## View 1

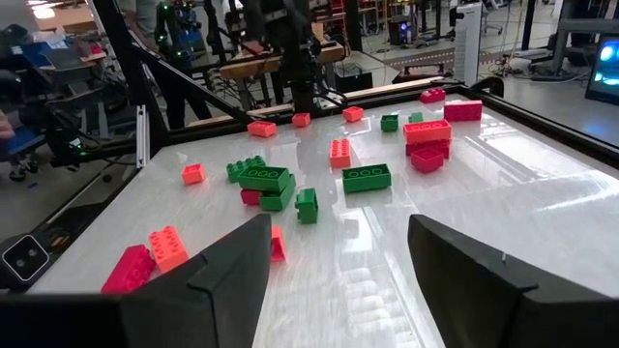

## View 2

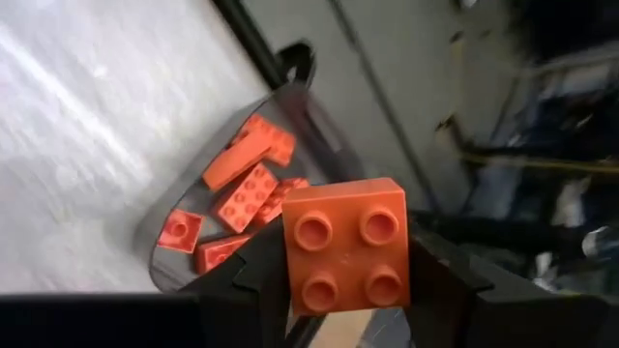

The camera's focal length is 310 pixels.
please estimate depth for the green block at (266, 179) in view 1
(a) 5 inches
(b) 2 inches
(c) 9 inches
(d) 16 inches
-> d
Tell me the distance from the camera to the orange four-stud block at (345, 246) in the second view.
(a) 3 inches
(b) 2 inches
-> a
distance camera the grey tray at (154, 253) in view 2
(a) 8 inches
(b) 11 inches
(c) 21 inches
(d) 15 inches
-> b
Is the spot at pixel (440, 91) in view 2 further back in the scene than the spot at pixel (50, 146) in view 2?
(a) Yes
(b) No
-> a
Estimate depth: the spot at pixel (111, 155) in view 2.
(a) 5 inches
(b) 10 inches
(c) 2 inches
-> b
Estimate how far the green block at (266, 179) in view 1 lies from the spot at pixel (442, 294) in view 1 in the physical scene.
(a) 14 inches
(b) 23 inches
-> a
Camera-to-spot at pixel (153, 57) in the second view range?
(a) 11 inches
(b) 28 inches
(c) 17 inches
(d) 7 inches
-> a
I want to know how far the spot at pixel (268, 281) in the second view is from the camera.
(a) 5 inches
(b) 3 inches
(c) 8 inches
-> b
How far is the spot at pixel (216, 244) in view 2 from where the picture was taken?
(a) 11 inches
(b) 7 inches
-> a
